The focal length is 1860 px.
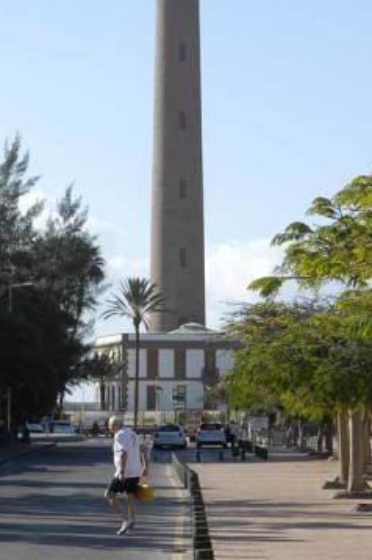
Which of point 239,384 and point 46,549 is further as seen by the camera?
point 239,384

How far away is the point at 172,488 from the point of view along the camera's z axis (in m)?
47.4

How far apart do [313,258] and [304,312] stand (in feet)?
77.8

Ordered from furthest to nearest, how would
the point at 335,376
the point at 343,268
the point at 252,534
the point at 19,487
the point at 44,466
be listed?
the point at 44,466 → the point at 19,487 → the point at 335,376 → the point at 252,534 → the point at 343,268

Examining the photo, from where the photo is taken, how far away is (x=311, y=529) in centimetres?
3072

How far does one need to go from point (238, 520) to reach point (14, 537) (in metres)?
6.58

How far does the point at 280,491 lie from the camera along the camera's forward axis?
45510 millimetres

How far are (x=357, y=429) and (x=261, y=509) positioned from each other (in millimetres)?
5636

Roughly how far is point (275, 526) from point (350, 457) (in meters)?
13.5

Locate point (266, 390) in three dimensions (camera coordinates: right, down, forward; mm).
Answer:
(1815, 2482, 42086)

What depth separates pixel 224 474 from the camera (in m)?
58.0

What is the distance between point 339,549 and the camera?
25.7 m

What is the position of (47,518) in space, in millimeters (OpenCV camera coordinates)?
(-2432, 4187, 32850)

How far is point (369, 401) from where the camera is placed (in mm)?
37161

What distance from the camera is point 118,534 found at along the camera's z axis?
93.1ft

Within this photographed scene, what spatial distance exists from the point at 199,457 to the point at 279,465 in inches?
219

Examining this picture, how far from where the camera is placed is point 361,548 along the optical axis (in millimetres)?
25908

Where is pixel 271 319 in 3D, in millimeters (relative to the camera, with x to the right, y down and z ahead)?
(1823, 852, 39897)

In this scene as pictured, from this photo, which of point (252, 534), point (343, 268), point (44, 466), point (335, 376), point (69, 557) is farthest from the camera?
point (44, 466)

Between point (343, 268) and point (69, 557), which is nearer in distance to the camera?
point (343, 268)

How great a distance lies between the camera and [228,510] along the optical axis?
36430 millimetres

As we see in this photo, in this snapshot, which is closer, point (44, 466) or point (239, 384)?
point (239, 384)

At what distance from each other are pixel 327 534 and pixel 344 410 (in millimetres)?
11104
